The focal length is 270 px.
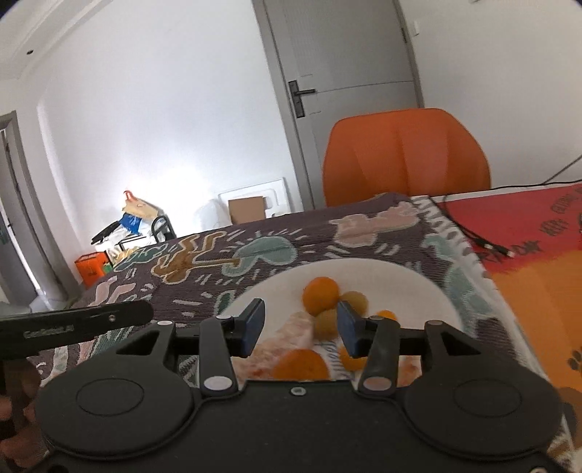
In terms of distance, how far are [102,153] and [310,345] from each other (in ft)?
7.517

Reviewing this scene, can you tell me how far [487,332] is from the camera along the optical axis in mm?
176

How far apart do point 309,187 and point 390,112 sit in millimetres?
1031

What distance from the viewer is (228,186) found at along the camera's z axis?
176.3 cm

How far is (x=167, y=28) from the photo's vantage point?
4.112ft

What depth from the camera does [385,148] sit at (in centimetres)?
70.0

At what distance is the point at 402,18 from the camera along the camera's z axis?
3.763 feet

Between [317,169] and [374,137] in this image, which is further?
[317,169]

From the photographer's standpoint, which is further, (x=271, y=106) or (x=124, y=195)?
(x=124, y=195)

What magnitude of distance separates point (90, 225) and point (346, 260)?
2611 mm

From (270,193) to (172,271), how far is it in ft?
4.441

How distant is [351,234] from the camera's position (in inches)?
15.41

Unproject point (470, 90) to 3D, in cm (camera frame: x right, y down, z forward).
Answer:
(73.9, -64.4, 86.4)

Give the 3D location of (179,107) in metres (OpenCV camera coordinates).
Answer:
(-0.789, -0.880, 1.527)

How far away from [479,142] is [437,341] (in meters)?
1.234

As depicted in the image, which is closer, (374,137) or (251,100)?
(374,137)

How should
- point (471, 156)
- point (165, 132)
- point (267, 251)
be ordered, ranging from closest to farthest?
point (267, 251) → point (471, 156) → point (165, 132)

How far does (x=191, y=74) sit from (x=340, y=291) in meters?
1.777

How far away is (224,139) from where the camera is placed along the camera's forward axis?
1.620m

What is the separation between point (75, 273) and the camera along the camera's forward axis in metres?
2.058

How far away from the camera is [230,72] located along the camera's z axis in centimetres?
141.4

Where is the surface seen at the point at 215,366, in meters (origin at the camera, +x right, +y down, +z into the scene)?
(-0.022, 0.033, 0.063)

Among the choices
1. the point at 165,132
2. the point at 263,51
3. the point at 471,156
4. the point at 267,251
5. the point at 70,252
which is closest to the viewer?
the point at 267,251
